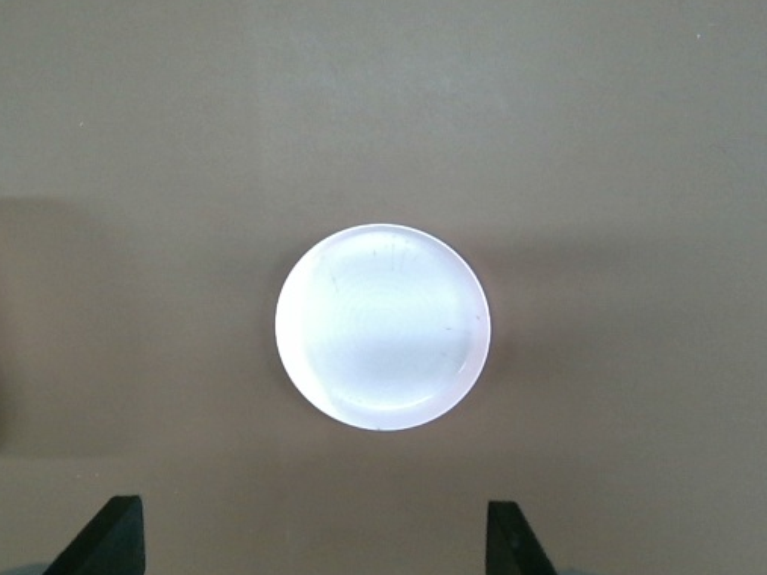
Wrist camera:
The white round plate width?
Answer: Around 18.4 cm.
